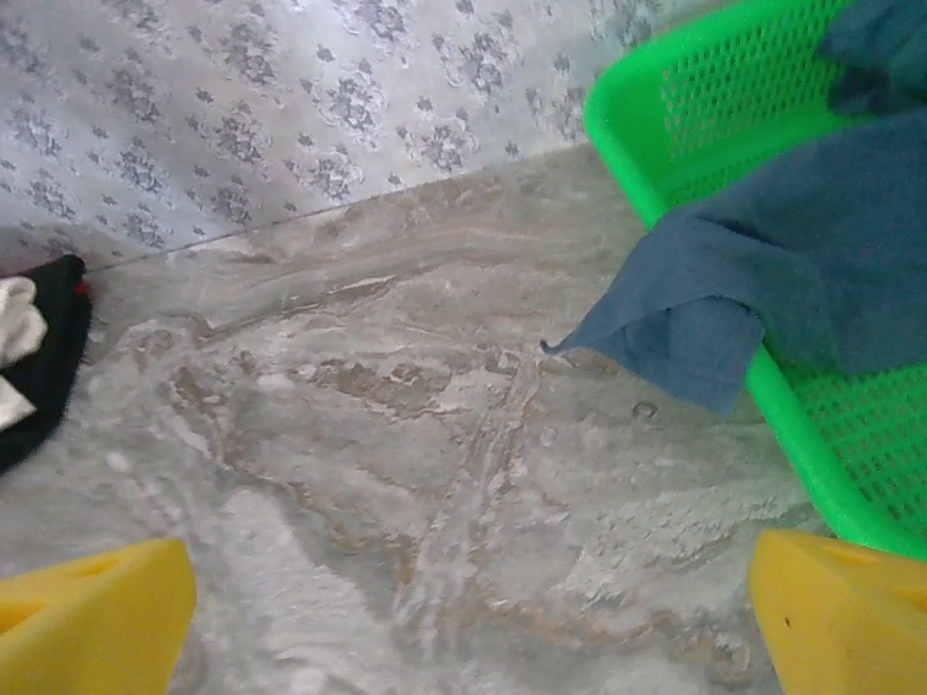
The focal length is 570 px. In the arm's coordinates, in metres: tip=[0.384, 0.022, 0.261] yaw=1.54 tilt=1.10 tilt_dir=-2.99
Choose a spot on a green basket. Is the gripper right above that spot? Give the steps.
Green basket: pixel (681, 102)
Where the gripper would land: (632, 686)
Offset right in the picture ≈ 0.104 m
Offset up in the picture ≈ 0.349 m
Picture right, in the arm's axes = (cos(yaw), sin(yaw)) = (cos(1.54), sin(1.54)) = (0.031, 1.000)
Picture up, in the arm's axes = (-sin(yaw), cos(yaw)) = (-1.000, 0.031)
Move = offset right · picture right + offset up · picture up = 0.104 · (0.031, 1.000) + 0.349 · (-1.000, 0.031) = (-0.346, 0.115) m
Target = tip + move = (0.384, 0.022) + (-0.346, 0.115) = (0.038, 0.137) m
Distance to move = √((-0.346)² + 0.115²) = 0.365 m
Lined up (within 0.02 m)? 0.365 ≥ 0.02, so no
